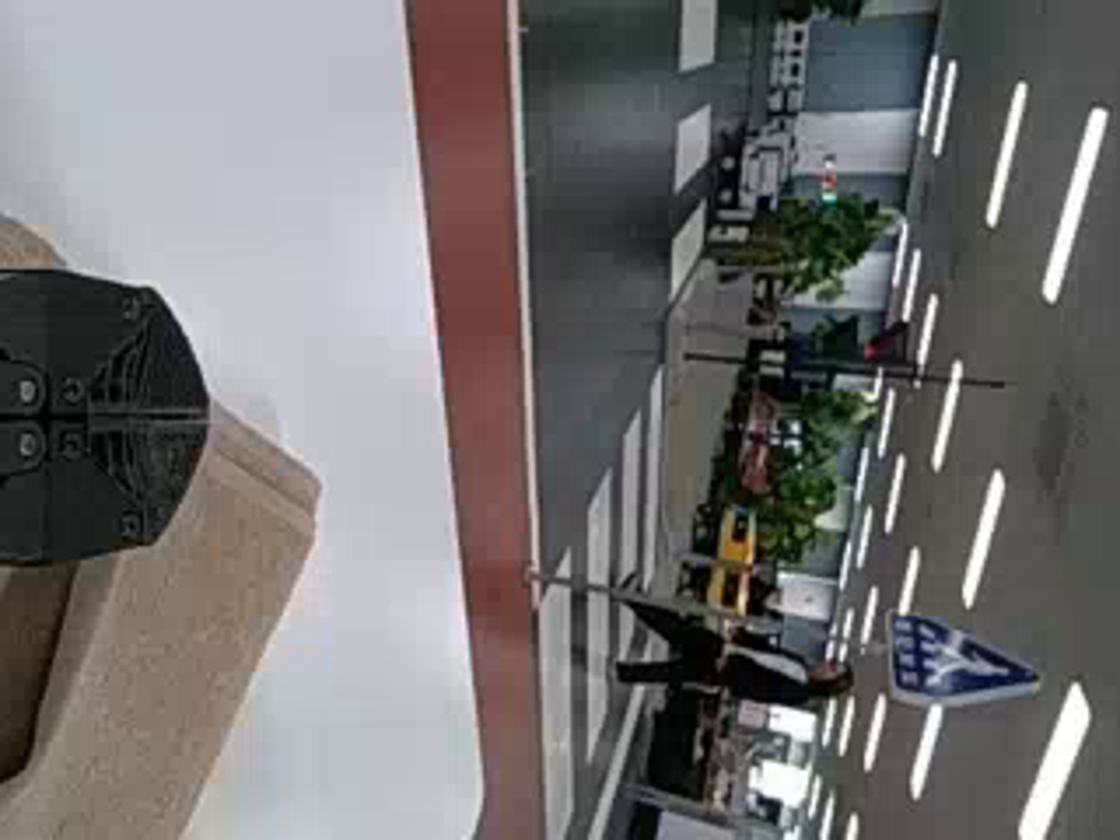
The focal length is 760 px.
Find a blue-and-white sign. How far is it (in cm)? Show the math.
Position in the image: (950, 673)
Opposite edges: (890, 661), (1013, 661)
Size in the image = 1013 - 890 = 123 px
Physical size ~ 44.8 cm
Depth = focal length * physical size / size in the image = 760 * 44.8 / 123 = 276.8 cm
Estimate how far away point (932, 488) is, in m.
8.025
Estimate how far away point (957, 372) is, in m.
7.826
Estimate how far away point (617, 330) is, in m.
4.922
